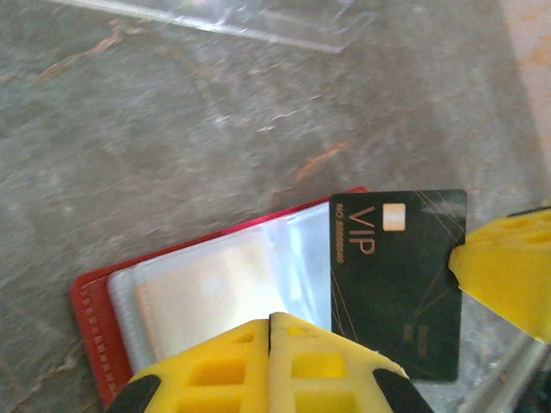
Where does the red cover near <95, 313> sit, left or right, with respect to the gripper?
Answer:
left
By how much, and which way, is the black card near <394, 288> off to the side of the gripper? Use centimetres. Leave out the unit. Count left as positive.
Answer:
-5
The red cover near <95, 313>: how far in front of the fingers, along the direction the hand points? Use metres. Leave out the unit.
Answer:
0.01
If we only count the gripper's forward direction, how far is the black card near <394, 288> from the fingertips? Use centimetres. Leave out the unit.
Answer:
4
